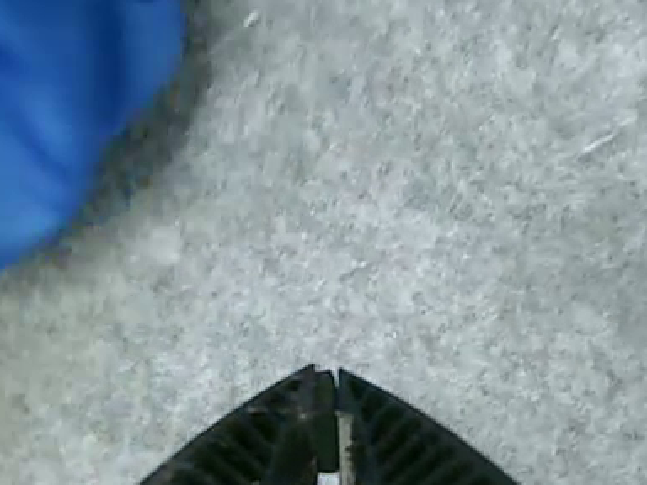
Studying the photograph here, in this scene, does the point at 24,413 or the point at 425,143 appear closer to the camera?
the point at 425,143

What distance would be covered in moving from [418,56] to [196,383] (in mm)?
99

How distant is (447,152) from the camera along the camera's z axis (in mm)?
173

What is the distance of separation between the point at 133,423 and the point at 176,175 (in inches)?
2.75

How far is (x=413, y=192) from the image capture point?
6.95 inches

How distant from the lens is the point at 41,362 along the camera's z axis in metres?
0.203

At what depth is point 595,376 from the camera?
0.188 m

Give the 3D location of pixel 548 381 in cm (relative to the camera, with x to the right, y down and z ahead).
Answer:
(5.7, 3.5, 19.0)

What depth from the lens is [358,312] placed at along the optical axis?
188 millimetres

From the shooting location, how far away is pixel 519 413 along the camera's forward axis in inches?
7.63

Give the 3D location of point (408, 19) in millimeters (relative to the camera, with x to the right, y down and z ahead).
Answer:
(18, -47, 164)

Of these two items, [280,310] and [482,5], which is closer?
[482,5]

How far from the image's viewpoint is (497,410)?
7.64 inches

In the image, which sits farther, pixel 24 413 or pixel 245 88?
pixel 24 413

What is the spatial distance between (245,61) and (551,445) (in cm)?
12.4

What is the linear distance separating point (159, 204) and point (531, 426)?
10.9 cm

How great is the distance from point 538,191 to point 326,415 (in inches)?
3.20

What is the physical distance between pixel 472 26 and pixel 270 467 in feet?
0.339

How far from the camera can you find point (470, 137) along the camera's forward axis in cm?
17.1

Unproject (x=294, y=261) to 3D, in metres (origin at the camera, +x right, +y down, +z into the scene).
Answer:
(-0.007, 0.005, 0.185)

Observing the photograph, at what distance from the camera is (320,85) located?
0.171 metres
